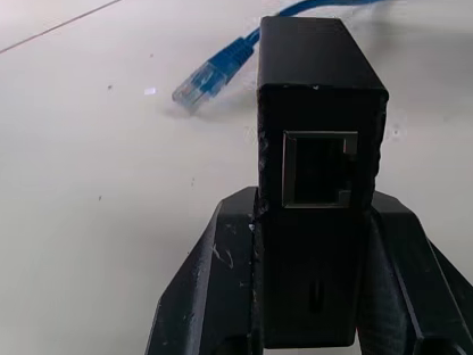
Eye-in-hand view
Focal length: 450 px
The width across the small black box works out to 2 cm.
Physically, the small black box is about 7 cm in length.
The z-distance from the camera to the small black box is 8 cm.
